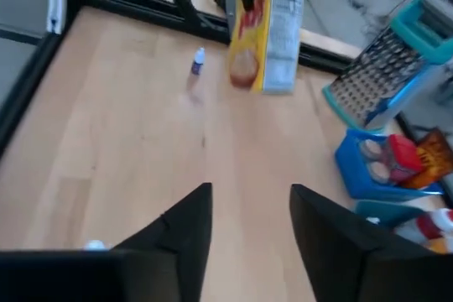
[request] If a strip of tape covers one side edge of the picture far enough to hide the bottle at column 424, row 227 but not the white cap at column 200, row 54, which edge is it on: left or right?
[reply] right
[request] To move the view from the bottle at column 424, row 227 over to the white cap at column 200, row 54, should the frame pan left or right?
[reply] left
